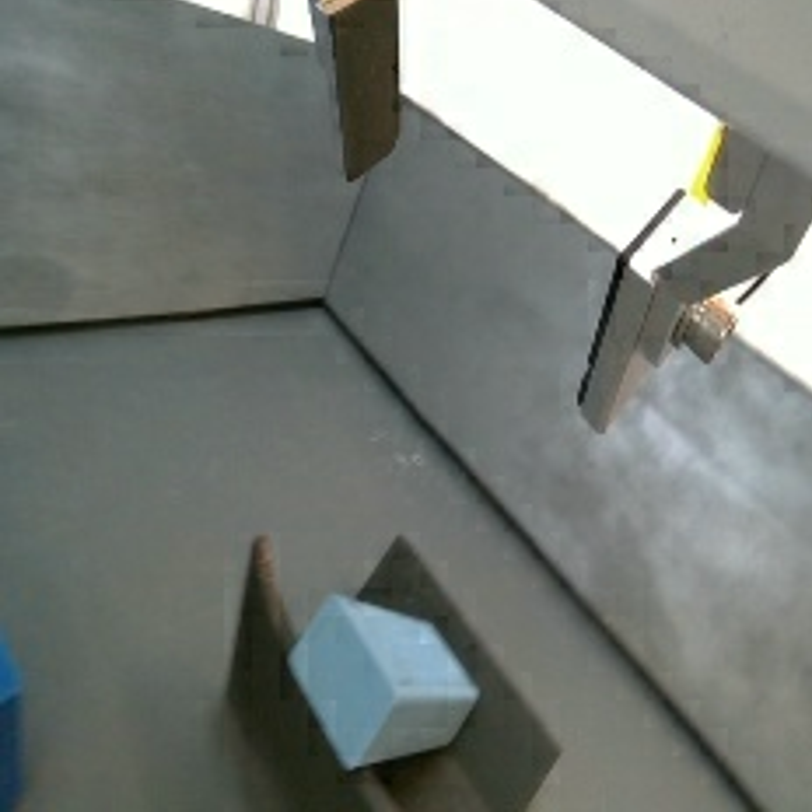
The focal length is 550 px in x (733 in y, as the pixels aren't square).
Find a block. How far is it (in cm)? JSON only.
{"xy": [379, 687], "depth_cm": 19.1}
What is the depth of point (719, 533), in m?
0.375
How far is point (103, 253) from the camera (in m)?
0.406
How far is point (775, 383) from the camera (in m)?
0.406
